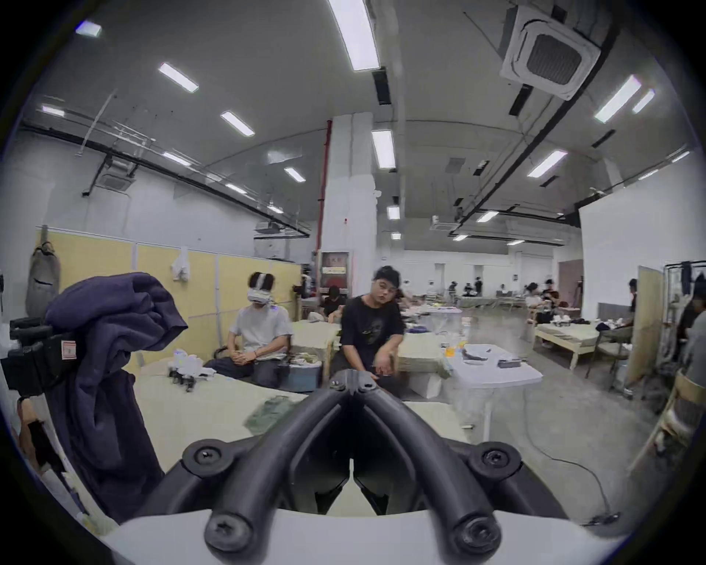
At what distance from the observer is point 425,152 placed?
5388 mm

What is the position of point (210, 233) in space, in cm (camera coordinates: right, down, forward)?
(-656.0, -225.3, 799.3)

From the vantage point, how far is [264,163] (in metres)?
5.59

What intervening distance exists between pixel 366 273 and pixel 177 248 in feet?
10.75

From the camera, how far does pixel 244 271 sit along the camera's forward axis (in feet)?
7.98

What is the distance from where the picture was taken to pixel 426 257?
8774 mm

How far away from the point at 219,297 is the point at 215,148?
6191 mm

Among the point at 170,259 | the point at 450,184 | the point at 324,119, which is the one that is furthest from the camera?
the point at 450,184

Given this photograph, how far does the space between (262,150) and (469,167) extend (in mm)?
7066

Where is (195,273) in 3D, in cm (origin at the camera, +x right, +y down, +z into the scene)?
(-156.5, -9.0, 169.5)

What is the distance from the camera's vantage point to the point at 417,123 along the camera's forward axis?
415.3 centimetres

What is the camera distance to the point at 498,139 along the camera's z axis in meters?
3.97

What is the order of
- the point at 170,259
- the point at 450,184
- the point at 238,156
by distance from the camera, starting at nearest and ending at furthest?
1. the point at 170,259
2. the point at 238,156
3. the point at 450,184

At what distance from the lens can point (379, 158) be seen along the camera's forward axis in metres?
3.42

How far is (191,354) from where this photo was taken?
1564 millimetres

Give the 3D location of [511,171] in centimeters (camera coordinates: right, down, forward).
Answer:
(345.4, -242.5, 327.2)

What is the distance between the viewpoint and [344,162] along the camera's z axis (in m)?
4.17

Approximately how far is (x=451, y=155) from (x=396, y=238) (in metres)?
4.34

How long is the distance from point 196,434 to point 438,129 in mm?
6611

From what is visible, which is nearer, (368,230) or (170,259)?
(170,259)

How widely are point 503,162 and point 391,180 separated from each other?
4332 mm

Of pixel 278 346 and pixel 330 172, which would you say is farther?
pixel 330 172

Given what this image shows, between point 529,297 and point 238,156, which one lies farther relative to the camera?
point 238,156
